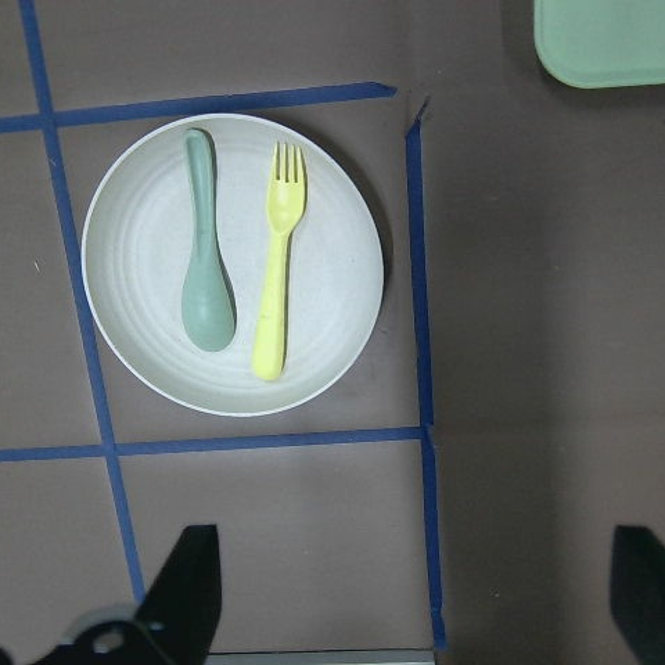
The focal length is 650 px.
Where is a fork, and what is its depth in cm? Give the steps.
Pixel: (287, 193)
Endpoints: (270, 380), (291, 146)
Span in pixels = √((291 − 270)² + (380 − 146)²) = 235 px
Real span ≈ 16.0 cm
Distance = focal length × real span ÷ span in pixels = 650 × 16.0 ÷ 235 = 44.3 cm
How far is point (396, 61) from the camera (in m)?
0.407
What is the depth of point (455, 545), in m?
0.500
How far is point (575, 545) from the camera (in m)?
0.497
